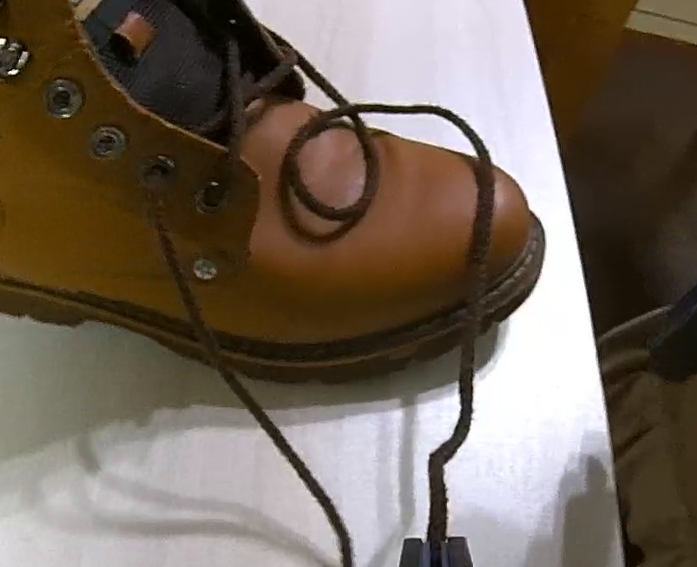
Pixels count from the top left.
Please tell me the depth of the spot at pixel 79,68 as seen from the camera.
Somewhere near 17.5 cm.
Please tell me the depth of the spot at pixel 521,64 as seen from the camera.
Somewhere near 40.7 cm.
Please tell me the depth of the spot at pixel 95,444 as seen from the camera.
Somewhere near 24.6 cm.
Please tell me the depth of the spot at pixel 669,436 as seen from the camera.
Somewhere near 64.7 cm.
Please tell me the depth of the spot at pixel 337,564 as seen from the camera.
Somewhere near 22.5 cm.
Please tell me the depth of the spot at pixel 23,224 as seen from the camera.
Somewhere near 21.7 cm.
